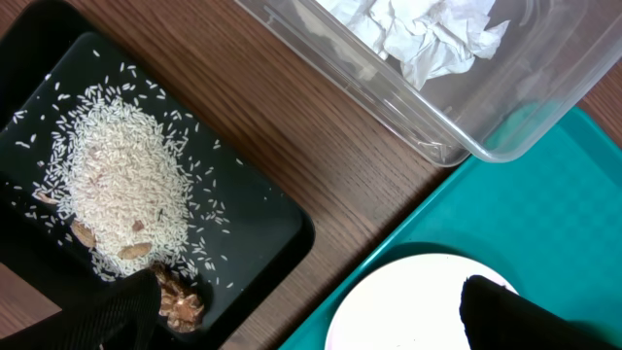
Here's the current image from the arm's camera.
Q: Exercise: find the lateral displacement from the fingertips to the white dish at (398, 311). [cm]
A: Right: 8.1cm
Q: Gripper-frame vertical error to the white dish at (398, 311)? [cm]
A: Down: 16.9cm
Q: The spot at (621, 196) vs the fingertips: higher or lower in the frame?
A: Higher
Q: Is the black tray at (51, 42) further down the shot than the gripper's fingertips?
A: No
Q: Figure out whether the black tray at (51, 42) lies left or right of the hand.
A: Left
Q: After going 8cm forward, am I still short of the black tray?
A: Yes
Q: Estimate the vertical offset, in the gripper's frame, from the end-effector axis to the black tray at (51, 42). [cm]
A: Up: 5.8cm
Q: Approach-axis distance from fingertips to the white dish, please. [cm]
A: Around 13.7cm
